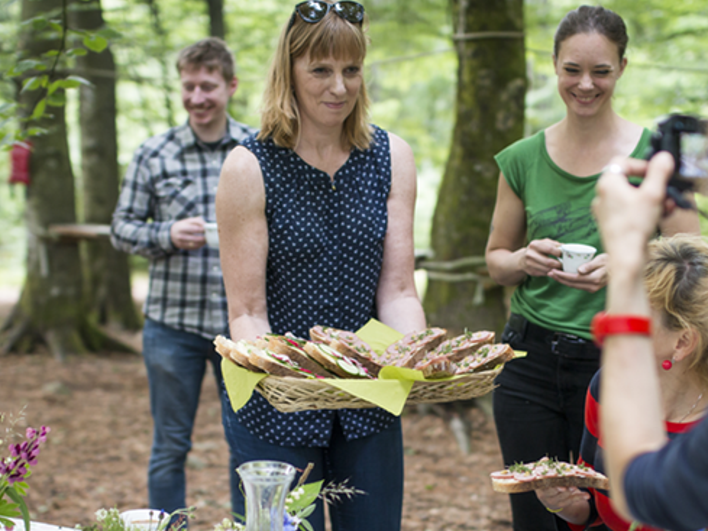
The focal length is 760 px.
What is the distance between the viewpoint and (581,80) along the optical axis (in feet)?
8.17

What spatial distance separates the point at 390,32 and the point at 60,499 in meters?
7.10

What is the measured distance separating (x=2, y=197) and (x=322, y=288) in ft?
65.3

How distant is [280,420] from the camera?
2154 millimetres

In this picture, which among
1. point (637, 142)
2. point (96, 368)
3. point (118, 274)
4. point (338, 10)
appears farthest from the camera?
point (118, 274)

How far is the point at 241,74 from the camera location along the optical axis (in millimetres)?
10628

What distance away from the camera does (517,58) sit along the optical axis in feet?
16.0

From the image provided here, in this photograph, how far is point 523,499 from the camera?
2.52 metres

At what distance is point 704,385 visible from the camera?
2.00 metres

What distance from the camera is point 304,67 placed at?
85.9 inches

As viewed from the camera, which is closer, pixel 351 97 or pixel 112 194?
pixel 351 97

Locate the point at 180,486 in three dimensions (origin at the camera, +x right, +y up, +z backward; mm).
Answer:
(-804, -1026, -3516)

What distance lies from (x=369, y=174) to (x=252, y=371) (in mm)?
777

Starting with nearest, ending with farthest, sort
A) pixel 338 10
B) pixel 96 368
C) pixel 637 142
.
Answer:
1. pixel 338 10
2. pixel 637 142
3. pixel 96 368

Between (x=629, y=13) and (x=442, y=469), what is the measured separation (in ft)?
22.3

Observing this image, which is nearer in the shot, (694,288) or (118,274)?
(694,288)

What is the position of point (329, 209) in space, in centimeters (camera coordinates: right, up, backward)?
(-7, 17, -225)

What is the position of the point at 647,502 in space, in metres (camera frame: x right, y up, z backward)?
(0.40, -0.32, -1.01)

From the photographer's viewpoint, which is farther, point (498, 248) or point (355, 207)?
point (498, 248)

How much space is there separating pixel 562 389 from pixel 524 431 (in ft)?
0.64

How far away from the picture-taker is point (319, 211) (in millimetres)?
2235

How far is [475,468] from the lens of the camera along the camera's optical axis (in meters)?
4.85

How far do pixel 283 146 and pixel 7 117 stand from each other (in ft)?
4.36
